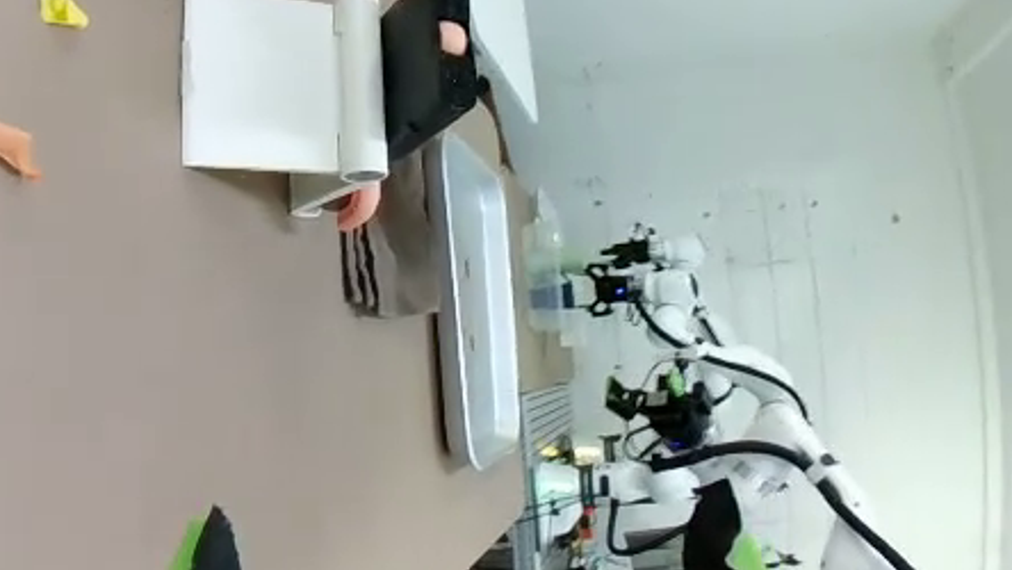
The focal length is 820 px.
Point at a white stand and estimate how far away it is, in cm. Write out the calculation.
Pixel: (283, 71)
Edge pixels: (183, 102), (381, 102)
Apparent size = 381 - 183 = 198 px
True size ≈ 10.6 cm
Depth = focal length × true size / apparent size = 820 × 10.6 / 198 = 43.9 cm
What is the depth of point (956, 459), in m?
3.185
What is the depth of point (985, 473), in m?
3.109
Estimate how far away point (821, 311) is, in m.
3.566
